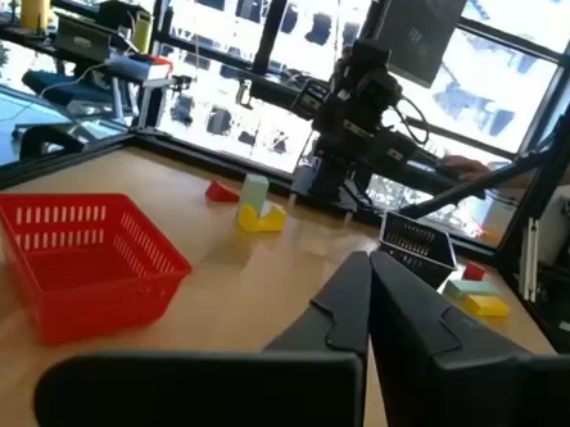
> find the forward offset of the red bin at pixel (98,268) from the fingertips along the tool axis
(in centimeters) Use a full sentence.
Looking down the gripper's axis, the fingertips are behind the red bin at pixel (98,268) by 25.7cm.
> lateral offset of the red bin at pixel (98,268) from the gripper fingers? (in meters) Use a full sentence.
Relative to the jaws, the side-to-side position of the red bin at pixel (98,268) is 0.233m to the left.
